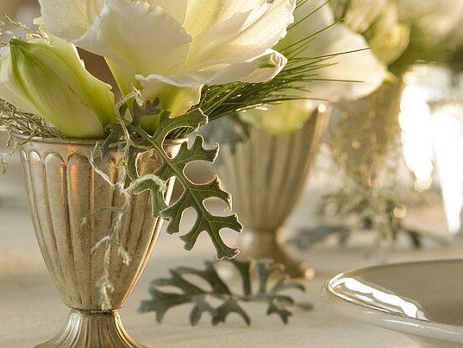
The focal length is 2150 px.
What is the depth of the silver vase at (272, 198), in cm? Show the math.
Endpoints: (322, 106), (302, 278)
Physical size: about 10.5 cm
Apparent size = sqrt((322 - 302)^2 + (278 - 106)^2) = 173 px
Distance from the camera = focal length * physical size / apparent size = 2150 * 10.5 / 173 = 130.5 cm
